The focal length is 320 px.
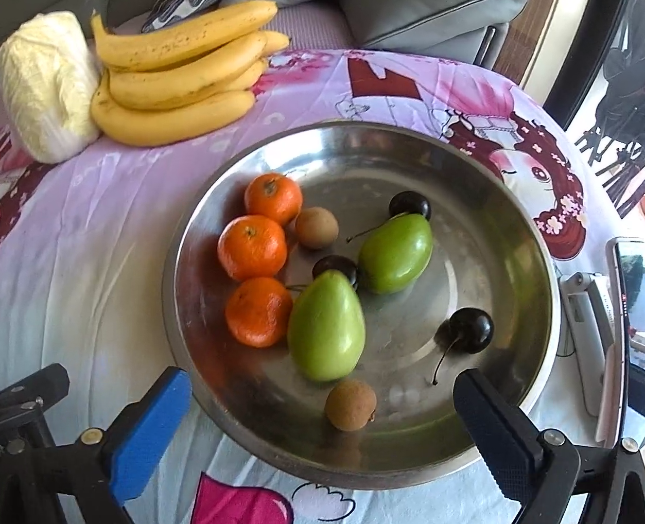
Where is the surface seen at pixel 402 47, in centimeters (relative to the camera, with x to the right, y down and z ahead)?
(12.2, -32.9, 39.1)

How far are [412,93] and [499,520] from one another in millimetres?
390

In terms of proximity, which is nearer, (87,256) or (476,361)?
(476,361)

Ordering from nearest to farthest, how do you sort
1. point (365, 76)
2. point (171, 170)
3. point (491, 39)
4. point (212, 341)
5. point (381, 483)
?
point (381, 483)
point (212, 341)
point (171, 170)
point (365, 76)
point (491, 39)

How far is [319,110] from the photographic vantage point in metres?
0.283

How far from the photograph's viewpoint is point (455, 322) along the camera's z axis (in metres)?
0.167

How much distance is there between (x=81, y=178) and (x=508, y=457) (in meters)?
0.356

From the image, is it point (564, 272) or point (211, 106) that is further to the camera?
point (211, 106)

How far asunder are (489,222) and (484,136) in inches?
5.01

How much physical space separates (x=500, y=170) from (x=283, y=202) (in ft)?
0.644

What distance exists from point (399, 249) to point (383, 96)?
220mm

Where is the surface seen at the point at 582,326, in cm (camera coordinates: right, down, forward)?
(19.5, 4.6, 17.4)

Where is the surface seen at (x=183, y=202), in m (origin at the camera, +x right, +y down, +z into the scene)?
(-0.103, -0.046, 0.218)

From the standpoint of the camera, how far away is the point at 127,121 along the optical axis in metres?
0.235

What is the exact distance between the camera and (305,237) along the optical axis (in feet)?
0.623

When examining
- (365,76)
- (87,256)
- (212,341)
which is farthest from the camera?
(365,76)

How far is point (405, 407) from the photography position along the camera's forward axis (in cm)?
15.4

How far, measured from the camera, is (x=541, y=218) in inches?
8.66

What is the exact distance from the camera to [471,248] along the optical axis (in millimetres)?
205

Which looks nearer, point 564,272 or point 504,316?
point 504,316

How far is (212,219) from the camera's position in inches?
7.44

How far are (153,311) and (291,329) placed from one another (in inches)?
3.69

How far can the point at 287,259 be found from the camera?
0.198 m
